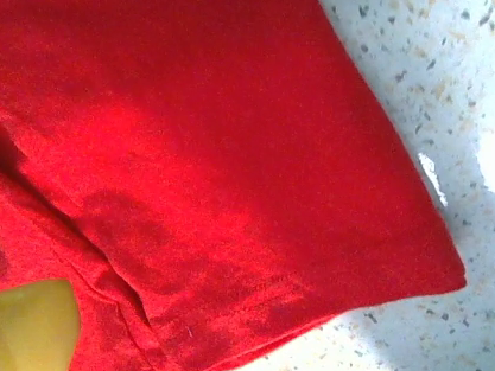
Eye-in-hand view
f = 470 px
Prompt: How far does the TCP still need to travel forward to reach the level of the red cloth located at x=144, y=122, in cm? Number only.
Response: 8.0

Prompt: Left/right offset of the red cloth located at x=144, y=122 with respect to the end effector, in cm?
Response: 5.1 left

